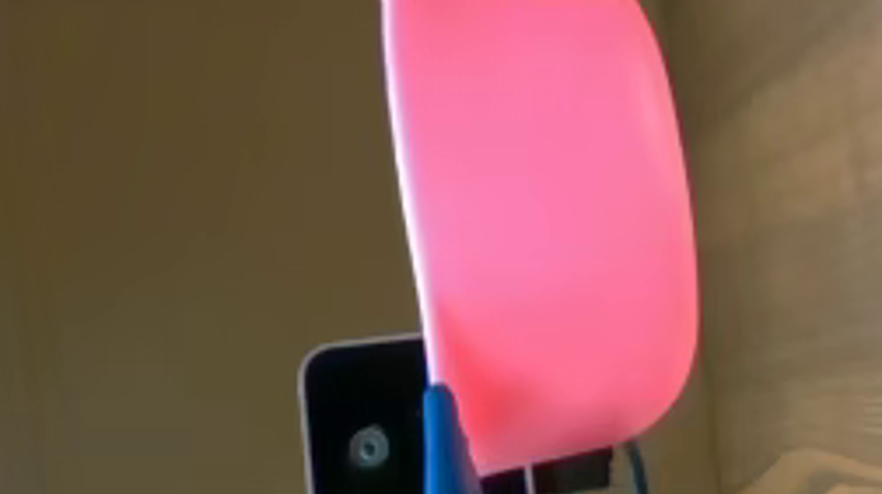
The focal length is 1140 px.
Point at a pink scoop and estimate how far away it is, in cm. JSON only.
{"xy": [533, 113], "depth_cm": 13.4}
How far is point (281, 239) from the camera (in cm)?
92.8
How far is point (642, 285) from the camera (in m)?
0.135
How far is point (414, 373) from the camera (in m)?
0.223
